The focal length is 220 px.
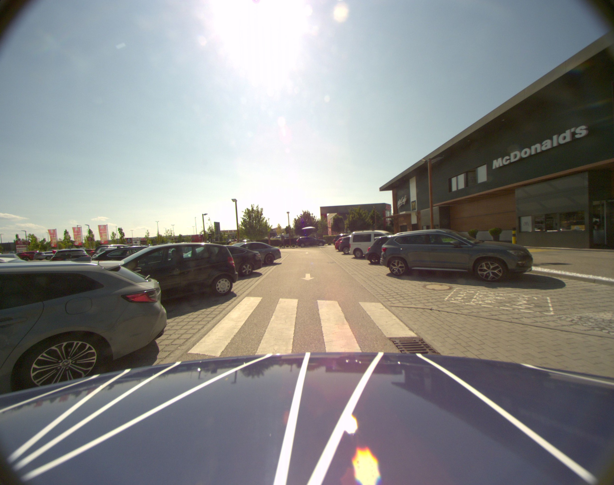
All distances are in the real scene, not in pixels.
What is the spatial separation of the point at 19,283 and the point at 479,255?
29.5 feet

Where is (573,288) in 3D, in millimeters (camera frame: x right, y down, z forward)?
(6767, 1115, 5494)

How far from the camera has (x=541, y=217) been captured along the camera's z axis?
12.6 metres

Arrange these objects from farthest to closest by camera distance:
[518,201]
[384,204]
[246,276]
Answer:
[384,204] → [518,201] → [246,276]

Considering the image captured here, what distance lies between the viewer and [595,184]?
1044 centimetres

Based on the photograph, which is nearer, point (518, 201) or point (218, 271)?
point (218, 271)

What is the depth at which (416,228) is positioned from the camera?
28886 mm

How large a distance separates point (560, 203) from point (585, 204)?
3.42 ft

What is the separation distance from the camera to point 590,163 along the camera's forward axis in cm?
1116

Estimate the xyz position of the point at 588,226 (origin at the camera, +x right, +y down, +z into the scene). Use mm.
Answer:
(13673, -888, 10533)

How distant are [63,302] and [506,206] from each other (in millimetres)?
22356

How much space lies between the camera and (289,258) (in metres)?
17.8

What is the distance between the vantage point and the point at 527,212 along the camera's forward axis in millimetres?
13360

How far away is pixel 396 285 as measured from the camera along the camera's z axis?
7383 millimetres

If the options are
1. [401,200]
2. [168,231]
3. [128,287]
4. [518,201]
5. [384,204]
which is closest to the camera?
[128,287]

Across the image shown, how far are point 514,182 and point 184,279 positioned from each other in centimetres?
2100

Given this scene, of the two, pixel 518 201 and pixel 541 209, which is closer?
pixel 541 209

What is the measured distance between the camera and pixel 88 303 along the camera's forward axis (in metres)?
2.56

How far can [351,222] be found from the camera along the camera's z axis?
40.2 m

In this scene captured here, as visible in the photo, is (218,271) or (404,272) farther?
(404,272)

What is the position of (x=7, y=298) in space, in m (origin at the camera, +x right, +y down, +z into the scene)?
(-3.08, 0.54, 2.21)

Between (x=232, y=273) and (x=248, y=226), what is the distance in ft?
56.0

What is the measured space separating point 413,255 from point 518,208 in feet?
39.7
